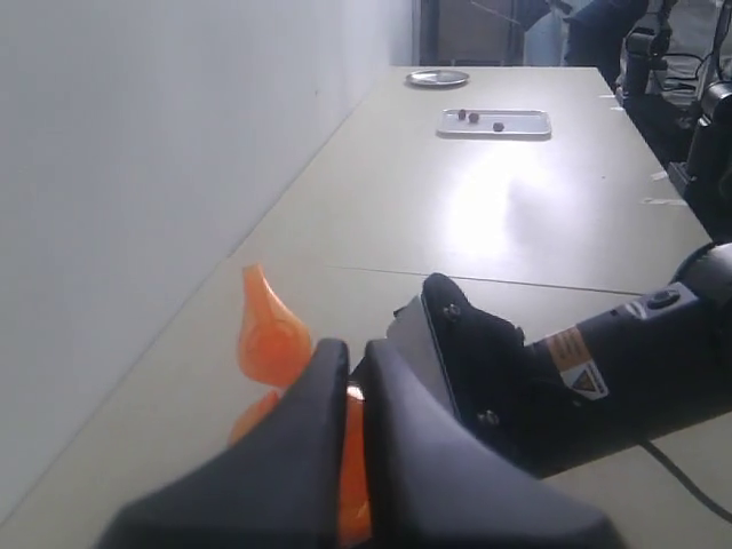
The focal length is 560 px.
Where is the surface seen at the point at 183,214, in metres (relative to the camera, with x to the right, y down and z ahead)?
(-0.215, -0.042, 0.676)

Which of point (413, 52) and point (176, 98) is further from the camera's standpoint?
point (413, 52)

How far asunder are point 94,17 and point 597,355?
0.489m

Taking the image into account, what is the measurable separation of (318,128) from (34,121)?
716 mm

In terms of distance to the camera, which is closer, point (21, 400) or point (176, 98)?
point (21, 400)

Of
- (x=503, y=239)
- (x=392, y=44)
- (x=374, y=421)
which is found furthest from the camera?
(x=392, y=44)

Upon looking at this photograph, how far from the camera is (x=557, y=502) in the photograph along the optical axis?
60 millimetres

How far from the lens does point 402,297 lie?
712 millimetres

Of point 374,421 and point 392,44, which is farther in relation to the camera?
point 392,44

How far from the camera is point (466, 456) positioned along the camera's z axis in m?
0.073

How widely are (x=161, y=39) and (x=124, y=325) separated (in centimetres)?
30.3

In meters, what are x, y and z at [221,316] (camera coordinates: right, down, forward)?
(-0.177, 0.083, 0.703)

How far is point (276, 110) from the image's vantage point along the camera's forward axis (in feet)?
3.013

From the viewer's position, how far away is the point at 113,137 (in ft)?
1.776

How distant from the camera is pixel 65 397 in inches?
20.30

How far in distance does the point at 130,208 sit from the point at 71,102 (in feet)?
0.421

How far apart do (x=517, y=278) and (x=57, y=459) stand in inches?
21.66

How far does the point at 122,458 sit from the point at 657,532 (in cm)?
45.5

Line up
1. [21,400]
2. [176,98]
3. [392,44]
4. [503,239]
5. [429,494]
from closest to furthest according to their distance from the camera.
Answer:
[429,494] < [21,400] < [176,98] < [503,239] < [392,44]

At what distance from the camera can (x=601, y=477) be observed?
475 millimetres

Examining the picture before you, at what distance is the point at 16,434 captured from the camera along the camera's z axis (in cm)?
46.3

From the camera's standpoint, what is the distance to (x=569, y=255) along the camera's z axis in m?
0.781

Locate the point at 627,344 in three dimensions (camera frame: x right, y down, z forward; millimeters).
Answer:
(110, 40, 237)
